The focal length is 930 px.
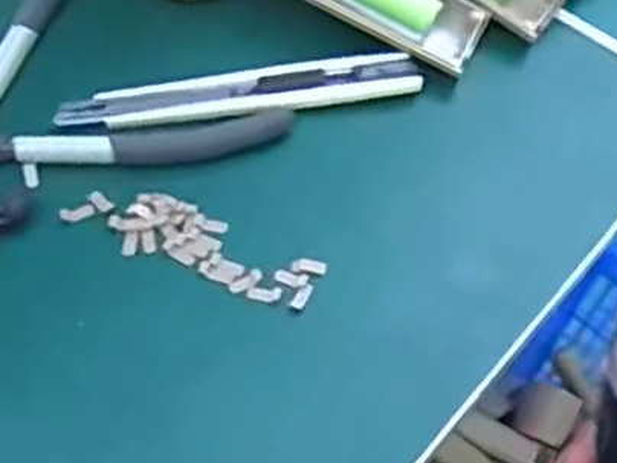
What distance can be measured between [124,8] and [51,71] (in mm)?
44

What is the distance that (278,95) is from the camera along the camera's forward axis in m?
0.372

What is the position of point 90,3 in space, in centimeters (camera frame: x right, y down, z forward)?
(-9.2, -9.6, 40.0)

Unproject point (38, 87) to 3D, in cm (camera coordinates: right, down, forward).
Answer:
(-11.0, -5.8, 38.2)

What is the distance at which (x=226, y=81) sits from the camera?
37.5 cm

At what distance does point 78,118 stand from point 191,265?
0.251 feet

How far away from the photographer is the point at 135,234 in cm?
34.5

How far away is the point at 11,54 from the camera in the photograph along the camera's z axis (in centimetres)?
37.8

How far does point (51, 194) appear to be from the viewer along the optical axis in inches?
13.91

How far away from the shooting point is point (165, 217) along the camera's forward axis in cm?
34.7

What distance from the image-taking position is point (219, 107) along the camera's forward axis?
0.368m

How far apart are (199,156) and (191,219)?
29 mm

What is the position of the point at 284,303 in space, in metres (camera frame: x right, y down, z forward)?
(-0.009, 0.026, 0.332)

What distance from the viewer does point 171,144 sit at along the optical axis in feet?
1.185

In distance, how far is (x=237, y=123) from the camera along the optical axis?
0.367m
